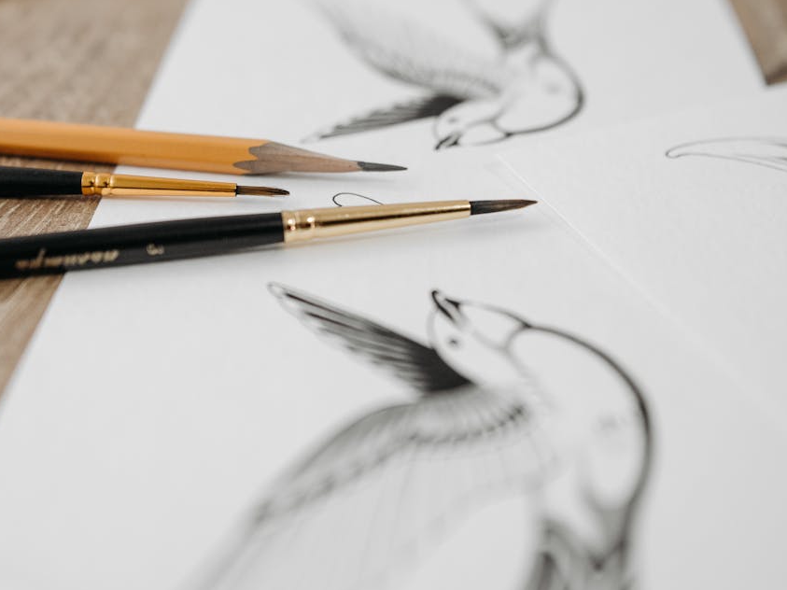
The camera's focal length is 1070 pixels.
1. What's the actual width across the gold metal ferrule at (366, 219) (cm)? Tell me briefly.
The gold metal ferrule at (366, 219) is roughly 0.5 centimeters across.
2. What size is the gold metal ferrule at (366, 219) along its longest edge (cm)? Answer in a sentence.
End to end, the gold metal ferrule at (366, 219) spans about 3.7 centimeters.
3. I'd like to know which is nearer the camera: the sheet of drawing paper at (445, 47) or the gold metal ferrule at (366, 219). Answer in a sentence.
The sheet of drawing paper at (445, 47) and the gold metal ferrule at (366, 219) differ in depth, and the closer of them is the gold metal ferrule.
